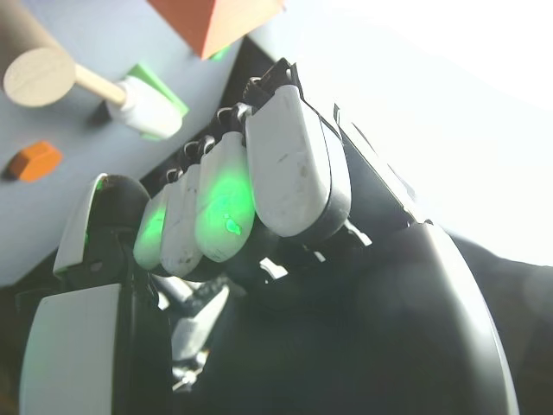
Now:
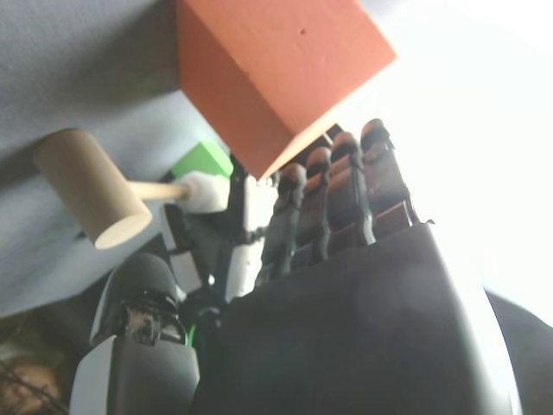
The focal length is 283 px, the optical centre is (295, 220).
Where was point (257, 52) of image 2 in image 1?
out of view
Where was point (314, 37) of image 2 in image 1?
out of view
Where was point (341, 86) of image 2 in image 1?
out of view
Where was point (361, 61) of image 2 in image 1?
out of view
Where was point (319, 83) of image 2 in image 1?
out of view
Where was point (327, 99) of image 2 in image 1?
out of view
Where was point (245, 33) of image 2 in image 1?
out of view
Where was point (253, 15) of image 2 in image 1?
out of view
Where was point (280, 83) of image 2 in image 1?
out of view
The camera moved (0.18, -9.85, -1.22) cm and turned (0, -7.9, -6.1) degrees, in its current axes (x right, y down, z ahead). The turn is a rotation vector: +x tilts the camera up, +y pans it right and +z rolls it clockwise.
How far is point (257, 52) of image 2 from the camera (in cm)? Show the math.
Same point in image 1: out of view, so can't triangulate
Estimated depth ≈ 16.0 cm
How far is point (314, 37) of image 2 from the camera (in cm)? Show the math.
Same point in image 1: out of view, so can't triangulate
Estimated depth ≈ 16.9 cm
